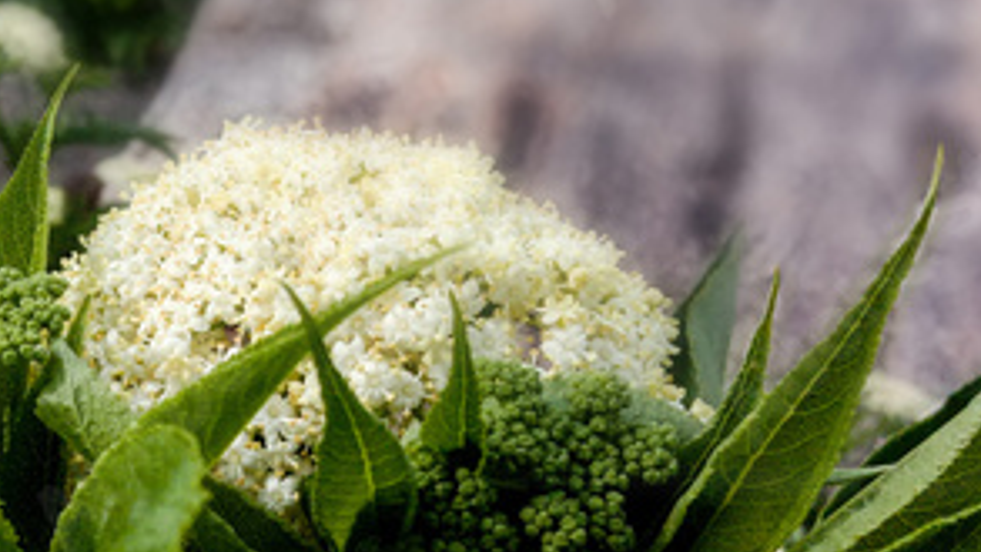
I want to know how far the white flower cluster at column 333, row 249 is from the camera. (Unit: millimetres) 423 millimetres
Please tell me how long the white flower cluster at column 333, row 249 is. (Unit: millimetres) 129 millimetres
